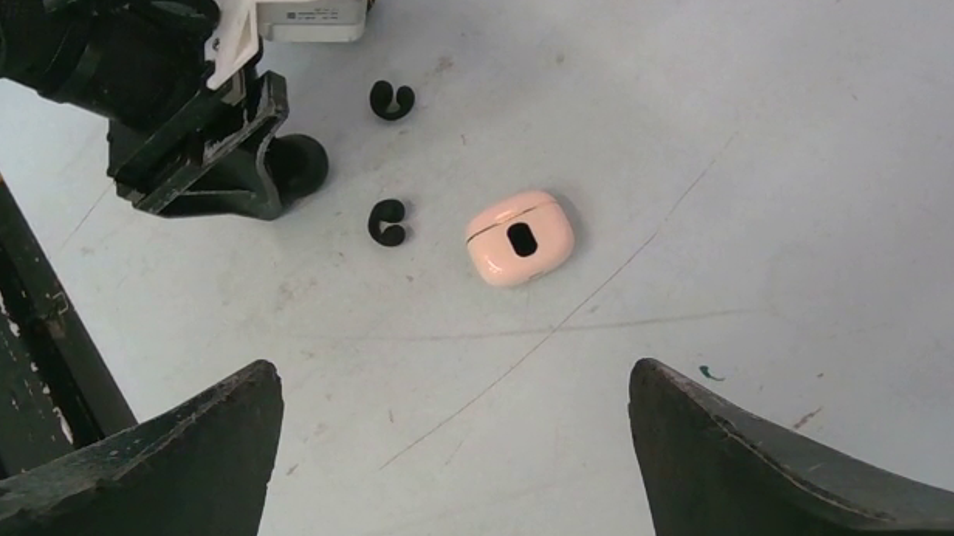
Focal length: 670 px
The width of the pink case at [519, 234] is 5.2 centimetres.
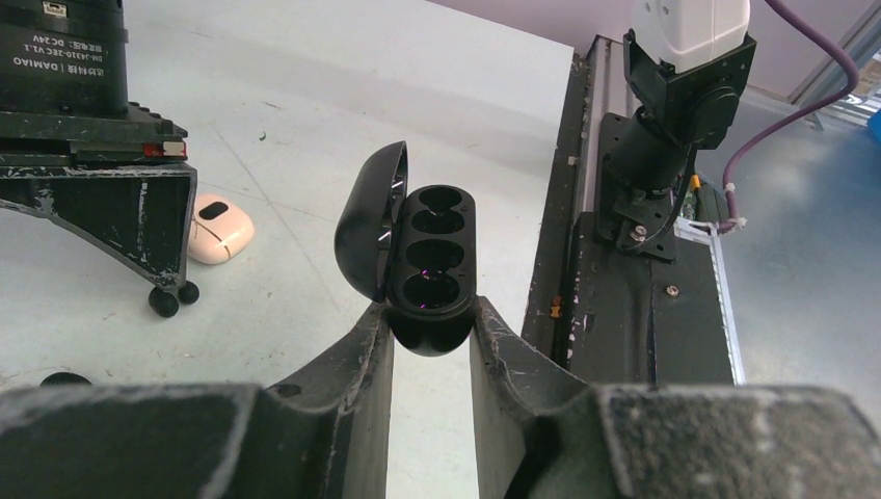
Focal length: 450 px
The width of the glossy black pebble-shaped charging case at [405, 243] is 5.1 centimetres.
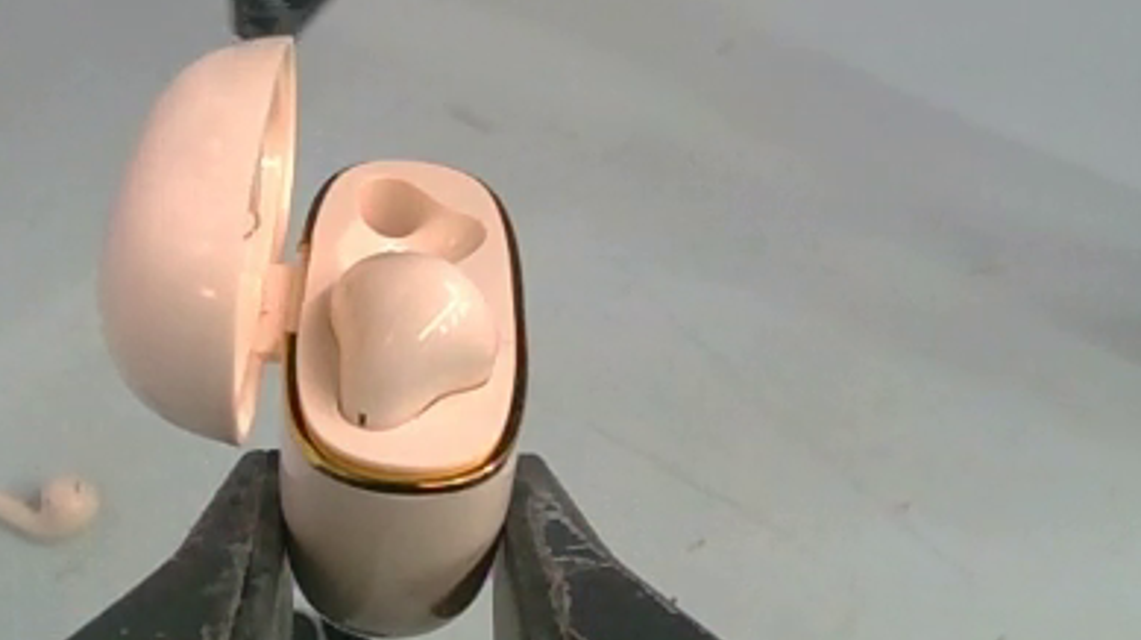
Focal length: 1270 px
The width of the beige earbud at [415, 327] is 1.4 centimetres.
